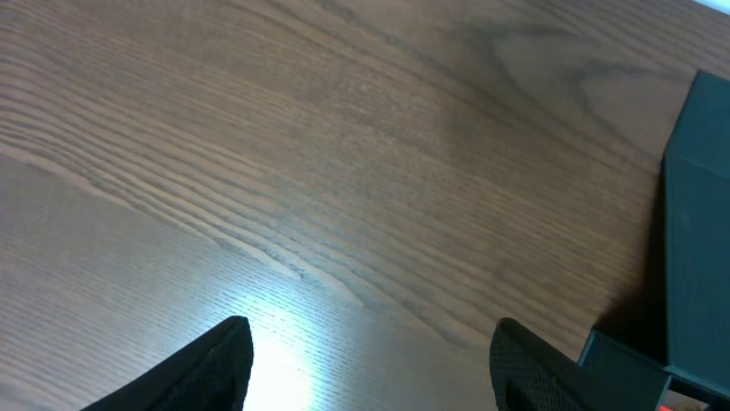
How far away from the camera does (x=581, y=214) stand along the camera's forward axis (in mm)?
317

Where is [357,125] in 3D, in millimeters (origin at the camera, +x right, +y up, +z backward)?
(-9, 70, -321)

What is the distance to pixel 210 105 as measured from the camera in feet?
1.058

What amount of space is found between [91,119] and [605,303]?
476mm

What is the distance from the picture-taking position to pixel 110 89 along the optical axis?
324mm

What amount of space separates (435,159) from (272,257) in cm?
16.4

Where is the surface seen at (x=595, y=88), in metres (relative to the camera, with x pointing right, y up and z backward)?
(0.197, 0.102, -0.317)

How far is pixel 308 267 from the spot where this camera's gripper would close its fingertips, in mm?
231

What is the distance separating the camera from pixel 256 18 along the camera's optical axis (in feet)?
1.059

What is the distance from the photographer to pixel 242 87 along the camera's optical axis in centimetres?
32.2

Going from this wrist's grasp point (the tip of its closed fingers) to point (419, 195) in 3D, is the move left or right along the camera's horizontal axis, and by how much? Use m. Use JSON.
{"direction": "right", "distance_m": 0.045}

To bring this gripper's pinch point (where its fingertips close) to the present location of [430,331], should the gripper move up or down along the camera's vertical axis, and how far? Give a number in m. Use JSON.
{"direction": "down", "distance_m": 0.074}

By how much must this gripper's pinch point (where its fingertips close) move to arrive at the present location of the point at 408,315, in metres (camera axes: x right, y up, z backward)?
(0.036, -0.060, -0.224)

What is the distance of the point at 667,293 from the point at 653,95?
0.172m

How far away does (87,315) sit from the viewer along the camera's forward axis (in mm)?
323

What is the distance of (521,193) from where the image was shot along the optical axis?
31.8 centimetres

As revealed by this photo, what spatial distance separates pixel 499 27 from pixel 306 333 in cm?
31.3

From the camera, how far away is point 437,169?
0.319 meters

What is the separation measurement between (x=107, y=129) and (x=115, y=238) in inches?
3.77

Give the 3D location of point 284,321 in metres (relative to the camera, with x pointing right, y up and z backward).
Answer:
(-0.072, -0.100, -0.320)

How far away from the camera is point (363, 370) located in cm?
31.9

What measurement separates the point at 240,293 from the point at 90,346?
142 millimetres
